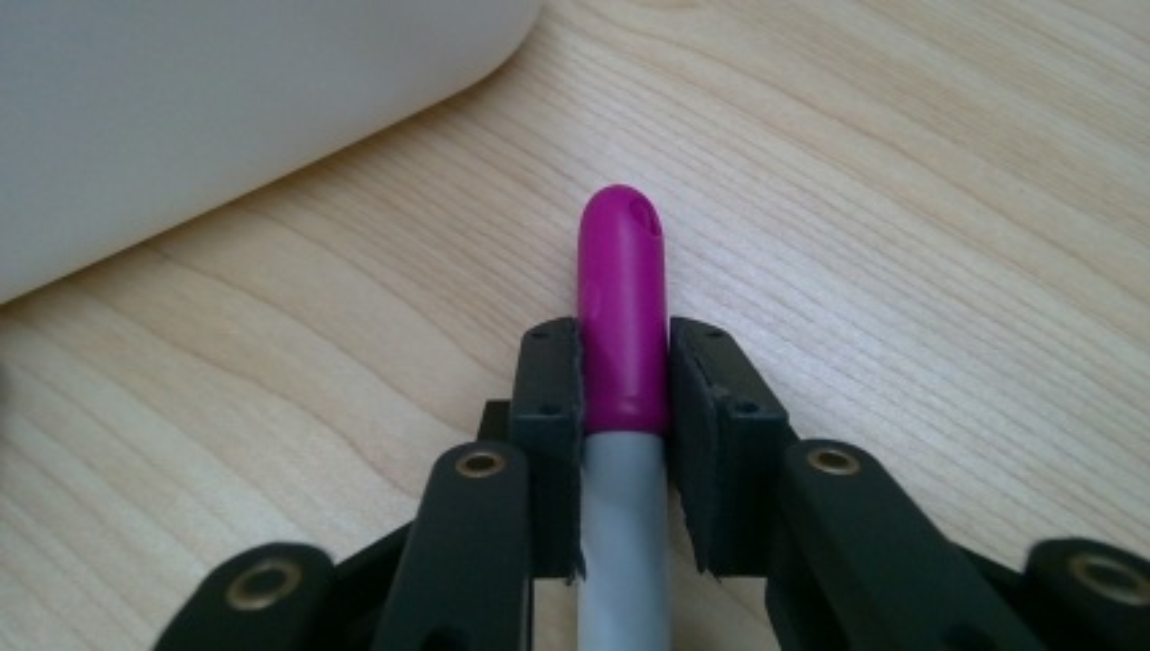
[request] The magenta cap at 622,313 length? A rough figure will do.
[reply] 4cm
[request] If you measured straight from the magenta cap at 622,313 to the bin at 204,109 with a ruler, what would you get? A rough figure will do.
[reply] 7cm
